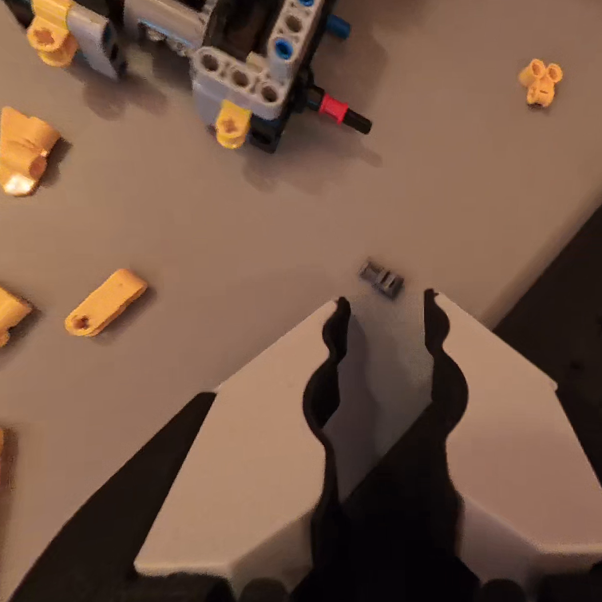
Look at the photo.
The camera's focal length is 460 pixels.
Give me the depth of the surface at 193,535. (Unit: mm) 68 millimetres.
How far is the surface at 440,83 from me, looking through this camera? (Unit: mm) 178 millimetres.
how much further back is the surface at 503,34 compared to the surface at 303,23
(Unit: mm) 54 millimetres.
